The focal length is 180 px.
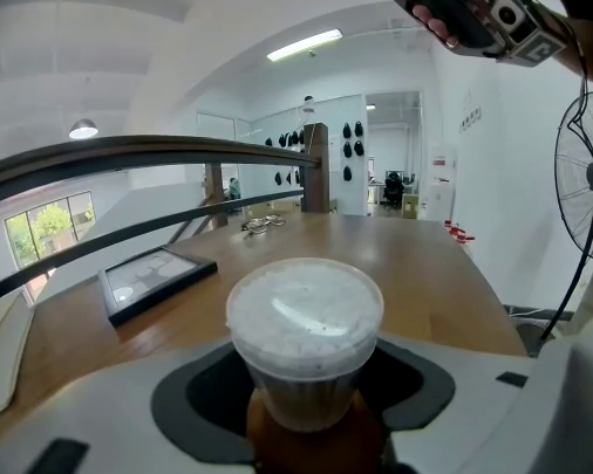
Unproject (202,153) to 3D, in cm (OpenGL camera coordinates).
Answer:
(-29.9, 26.7, -50.3)

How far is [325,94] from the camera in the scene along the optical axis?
2.72m

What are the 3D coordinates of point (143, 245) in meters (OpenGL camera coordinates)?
(-1.487, -0.061, -1.421)

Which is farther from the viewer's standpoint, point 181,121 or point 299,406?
point 181,121

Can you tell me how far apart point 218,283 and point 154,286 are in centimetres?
8.6

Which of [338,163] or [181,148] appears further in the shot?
[338,163]

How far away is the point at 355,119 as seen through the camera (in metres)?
2.63

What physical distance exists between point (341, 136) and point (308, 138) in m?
2.05

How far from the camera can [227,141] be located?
57.6 cm

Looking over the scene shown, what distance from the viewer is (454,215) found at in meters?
1.54

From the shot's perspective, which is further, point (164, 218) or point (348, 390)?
point (164, 218)

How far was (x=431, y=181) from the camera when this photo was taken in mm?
1705

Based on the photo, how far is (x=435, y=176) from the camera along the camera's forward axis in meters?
1.66

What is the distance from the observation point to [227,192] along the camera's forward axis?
4.93 m

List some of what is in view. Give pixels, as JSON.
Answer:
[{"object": "frosted lid", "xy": [306, 313]}]

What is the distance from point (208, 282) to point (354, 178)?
3.17 metres

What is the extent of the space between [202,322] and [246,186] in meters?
3.95

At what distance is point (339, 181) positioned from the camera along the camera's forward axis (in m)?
3.12
